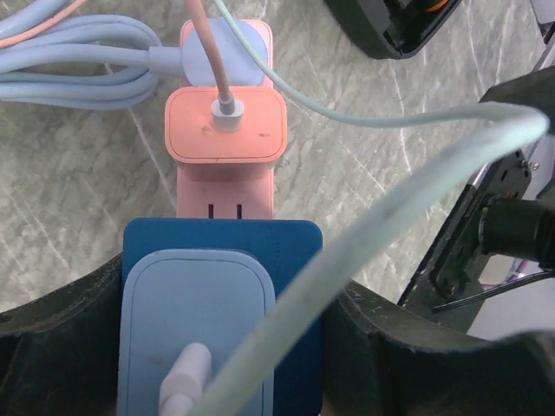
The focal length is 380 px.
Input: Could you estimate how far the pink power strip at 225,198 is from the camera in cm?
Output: 16 cm
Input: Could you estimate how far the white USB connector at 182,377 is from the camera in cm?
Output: 8 cm
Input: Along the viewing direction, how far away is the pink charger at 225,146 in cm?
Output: 13 cm
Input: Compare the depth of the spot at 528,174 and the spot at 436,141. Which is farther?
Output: the spot at 528,174
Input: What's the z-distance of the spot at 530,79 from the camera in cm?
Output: 21 cm
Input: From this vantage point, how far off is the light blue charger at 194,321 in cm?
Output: 9 cm
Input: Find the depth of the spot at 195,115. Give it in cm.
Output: 13 cm
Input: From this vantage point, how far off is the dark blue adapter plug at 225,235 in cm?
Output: 11 cm
